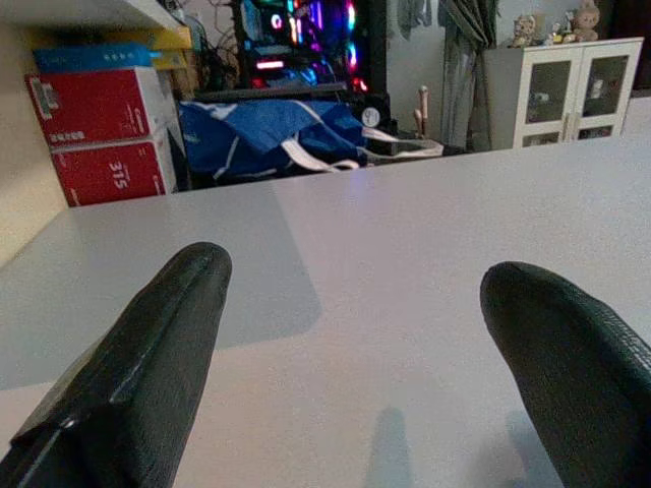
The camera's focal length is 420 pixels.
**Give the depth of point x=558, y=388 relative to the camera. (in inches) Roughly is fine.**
3 inches

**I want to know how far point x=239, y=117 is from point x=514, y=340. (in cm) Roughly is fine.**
77 centimeters

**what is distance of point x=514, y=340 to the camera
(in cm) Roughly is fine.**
9 centimeters

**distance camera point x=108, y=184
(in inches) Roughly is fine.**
27 inches

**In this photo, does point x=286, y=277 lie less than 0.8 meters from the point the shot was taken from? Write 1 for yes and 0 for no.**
1

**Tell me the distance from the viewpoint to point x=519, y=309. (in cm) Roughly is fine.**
9 centimeters

